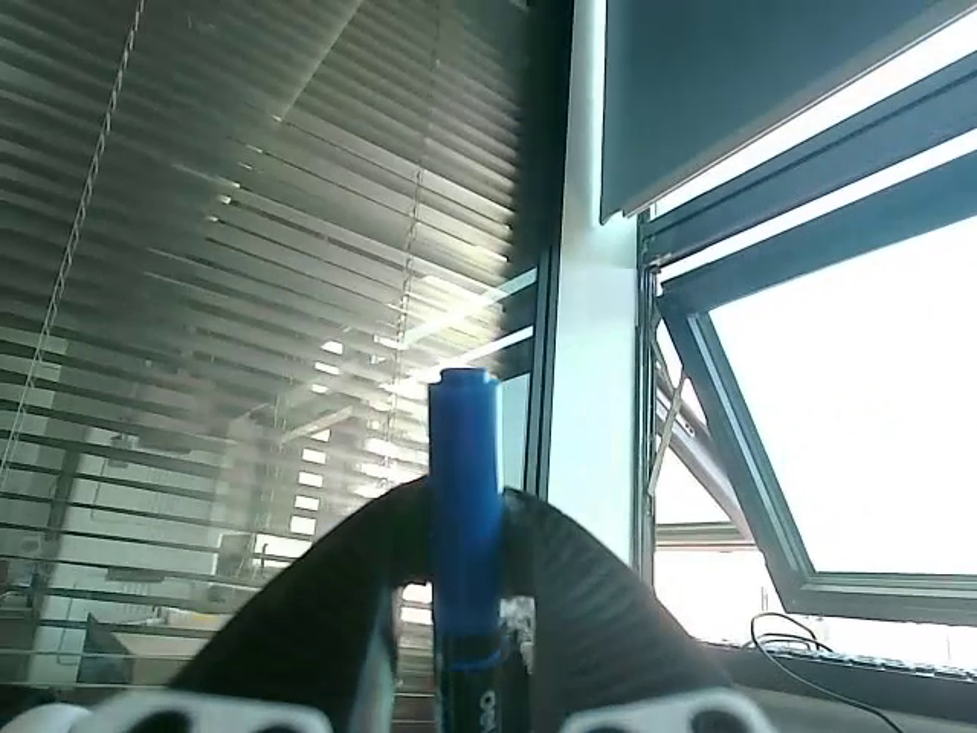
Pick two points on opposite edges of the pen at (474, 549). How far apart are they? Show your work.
True span ≈ 1.1 cm
Opposite edges: (434, 551), (498, 549)
Span in pixels = √((498 − 434)² + (551 − 549)²) = 64 px
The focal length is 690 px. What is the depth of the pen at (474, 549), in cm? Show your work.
Distance = focal length × true span ÷ span in pixels = 690 × 1.1 ÷ 64 = 11.9 cm
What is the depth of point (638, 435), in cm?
89.1
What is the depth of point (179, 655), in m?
0.580
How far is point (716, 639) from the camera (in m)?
0.501
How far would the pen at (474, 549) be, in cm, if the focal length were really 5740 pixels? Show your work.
Distance = focal length × true span ÷ span in pixels = 5740 × 1.1 ÷ 64 = 98.7 cm
